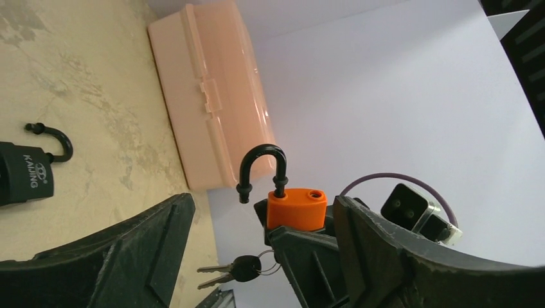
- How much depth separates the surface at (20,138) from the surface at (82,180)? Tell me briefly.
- Close to 6.8 cm.
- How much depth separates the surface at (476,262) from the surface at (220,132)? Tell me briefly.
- Close to 55.4 cm.
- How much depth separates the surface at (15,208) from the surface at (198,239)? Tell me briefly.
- Close to 39.4 cm.
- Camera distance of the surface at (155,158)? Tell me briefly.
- Somewhere near 53.9 cm.
